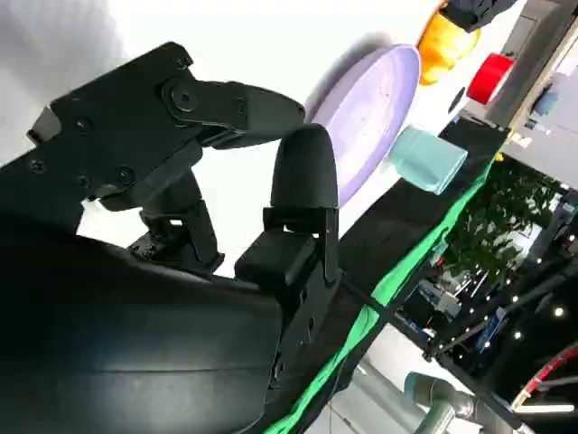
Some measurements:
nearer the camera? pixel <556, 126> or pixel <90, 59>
pixel <90, 59>

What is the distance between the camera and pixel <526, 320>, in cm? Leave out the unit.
527.1

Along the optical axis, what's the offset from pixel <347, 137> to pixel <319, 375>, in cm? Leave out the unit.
47.4

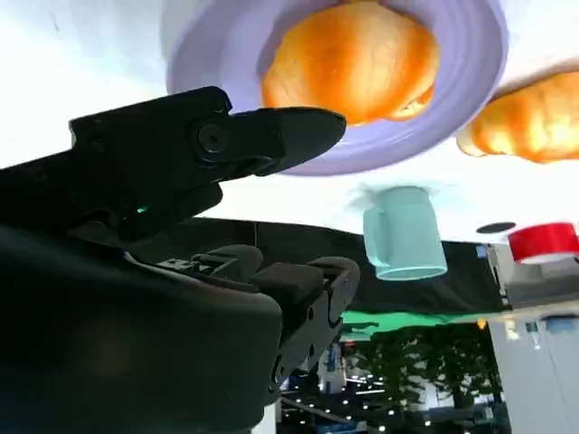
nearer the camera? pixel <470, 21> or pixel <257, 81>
pixel <470, 21>

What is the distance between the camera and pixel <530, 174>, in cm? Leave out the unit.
38.6

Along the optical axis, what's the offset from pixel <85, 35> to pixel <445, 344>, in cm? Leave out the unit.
372.8

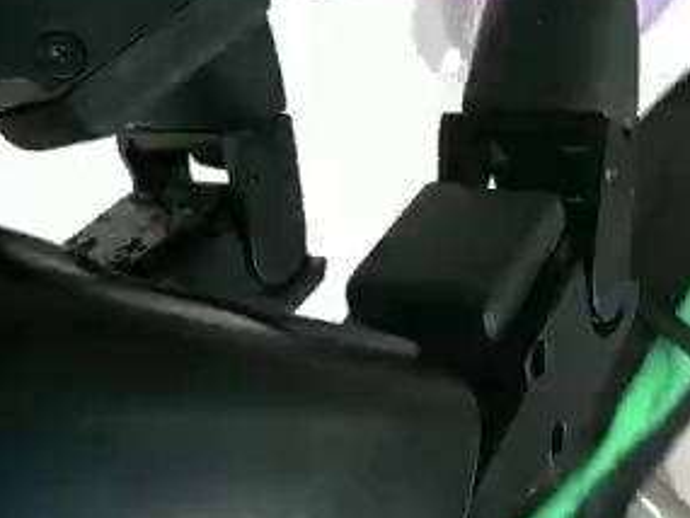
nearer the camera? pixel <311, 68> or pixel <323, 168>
pixel <311, 68>

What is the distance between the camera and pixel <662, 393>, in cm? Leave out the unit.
93.7

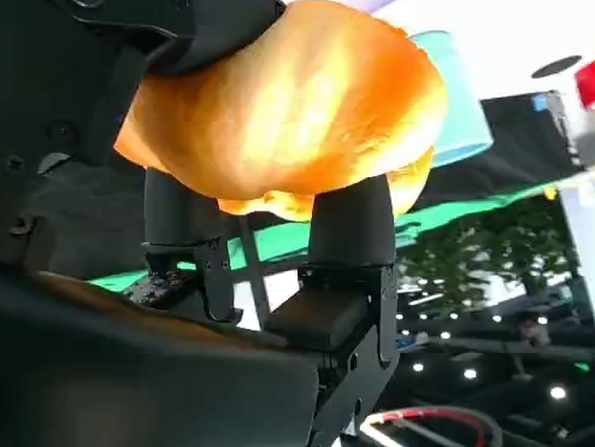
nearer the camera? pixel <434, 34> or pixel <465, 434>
pixel <434, 34>

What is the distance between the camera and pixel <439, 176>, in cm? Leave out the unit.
89.2

